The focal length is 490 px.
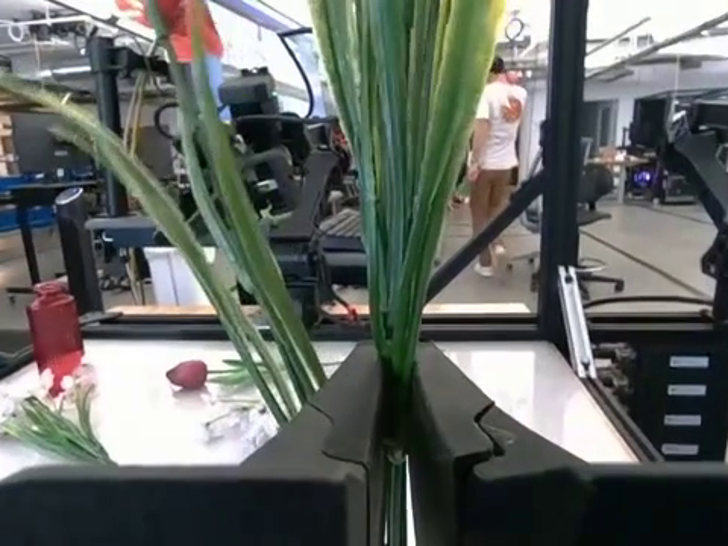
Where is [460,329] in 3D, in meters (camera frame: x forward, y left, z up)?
(0.700, -0.135, -0.080)

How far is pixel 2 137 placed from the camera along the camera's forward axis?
4.90 metres

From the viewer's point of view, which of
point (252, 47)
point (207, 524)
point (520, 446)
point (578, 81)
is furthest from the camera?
point (252, 47)

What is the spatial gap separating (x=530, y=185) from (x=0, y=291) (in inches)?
190.28

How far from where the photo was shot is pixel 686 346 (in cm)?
65.2

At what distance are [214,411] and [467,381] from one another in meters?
0.49

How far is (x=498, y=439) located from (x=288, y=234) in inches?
25.01

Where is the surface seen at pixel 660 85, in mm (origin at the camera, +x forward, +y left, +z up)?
(4435, -2608, 1653)

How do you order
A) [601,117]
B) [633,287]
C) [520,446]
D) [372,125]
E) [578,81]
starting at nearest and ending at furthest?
[520,446] < [372,125] < [578,81] < [633,287] < [601,117]

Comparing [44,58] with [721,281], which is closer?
[721,281]

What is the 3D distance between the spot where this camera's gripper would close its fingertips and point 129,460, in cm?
42.1

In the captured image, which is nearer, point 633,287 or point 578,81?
point 578,81

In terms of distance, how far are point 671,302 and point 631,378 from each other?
16.4 cm

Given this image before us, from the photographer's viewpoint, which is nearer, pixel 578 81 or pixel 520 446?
pixel 520 446

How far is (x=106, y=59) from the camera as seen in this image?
104.5cm

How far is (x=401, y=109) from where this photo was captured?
90mm

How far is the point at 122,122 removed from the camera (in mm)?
1108

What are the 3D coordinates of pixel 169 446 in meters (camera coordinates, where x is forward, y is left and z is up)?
(0.456, 0.186, -0.165)

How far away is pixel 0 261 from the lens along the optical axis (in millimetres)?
5045

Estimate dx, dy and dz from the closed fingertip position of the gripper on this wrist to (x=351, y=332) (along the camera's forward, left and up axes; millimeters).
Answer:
(597, 25, -66)

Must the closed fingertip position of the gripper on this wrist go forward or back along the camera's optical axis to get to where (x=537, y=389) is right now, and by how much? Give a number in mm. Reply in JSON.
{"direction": "forward", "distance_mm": 451}

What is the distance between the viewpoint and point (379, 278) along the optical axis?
9.8 cm

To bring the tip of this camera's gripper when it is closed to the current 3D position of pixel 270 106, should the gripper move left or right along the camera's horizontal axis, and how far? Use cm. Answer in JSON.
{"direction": "left", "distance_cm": 11.1}

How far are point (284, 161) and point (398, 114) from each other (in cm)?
52.9

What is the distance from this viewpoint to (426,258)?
96 millimetres

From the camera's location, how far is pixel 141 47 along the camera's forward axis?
1078mm

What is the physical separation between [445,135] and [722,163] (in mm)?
734
